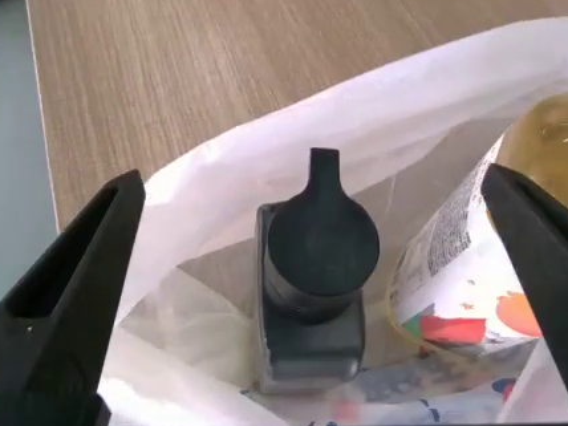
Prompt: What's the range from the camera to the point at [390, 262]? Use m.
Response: 0.278 meters

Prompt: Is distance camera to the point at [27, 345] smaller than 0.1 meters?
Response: Yes

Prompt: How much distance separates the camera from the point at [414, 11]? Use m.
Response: 0.366 meters

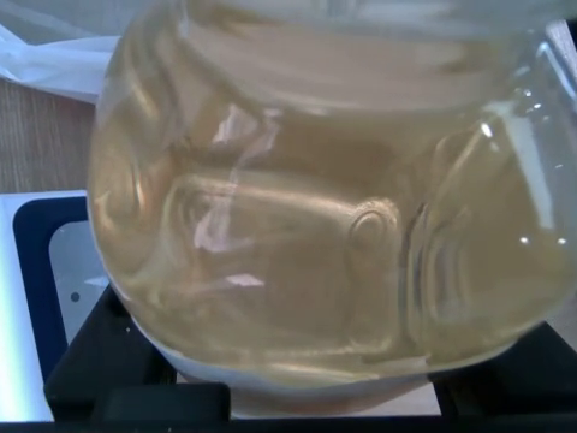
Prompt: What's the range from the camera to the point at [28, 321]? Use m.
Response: 0.141 meters

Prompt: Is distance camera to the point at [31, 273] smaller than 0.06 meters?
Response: No

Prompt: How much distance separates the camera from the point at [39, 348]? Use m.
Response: 0.142 meters

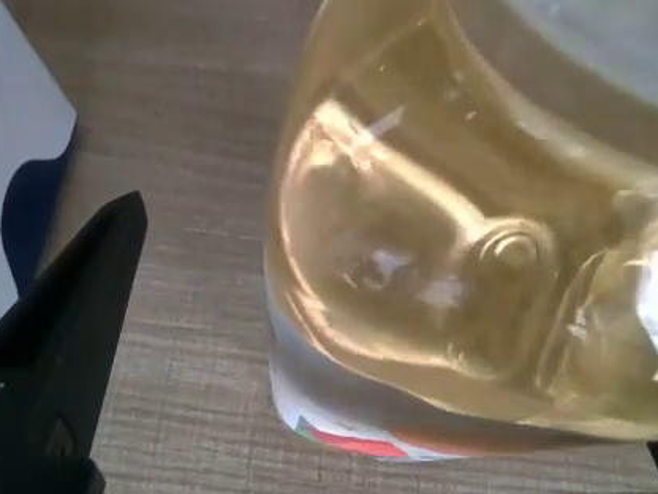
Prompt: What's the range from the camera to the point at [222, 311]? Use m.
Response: 0.185 meters

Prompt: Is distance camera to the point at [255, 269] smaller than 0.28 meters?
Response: Yes

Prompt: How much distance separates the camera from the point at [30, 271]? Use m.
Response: 0.166 meters

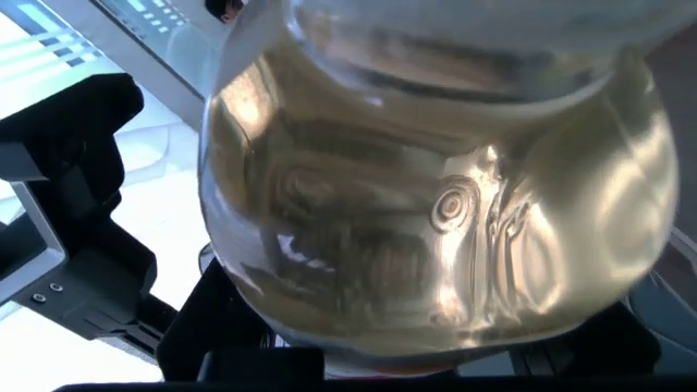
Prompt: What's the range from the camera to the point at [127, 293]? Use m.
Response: 0.270 meters

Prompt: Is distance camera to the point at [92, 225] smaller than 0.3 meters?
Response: Yes

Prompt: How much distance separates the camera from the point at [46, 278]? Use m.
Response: 0.236 meters

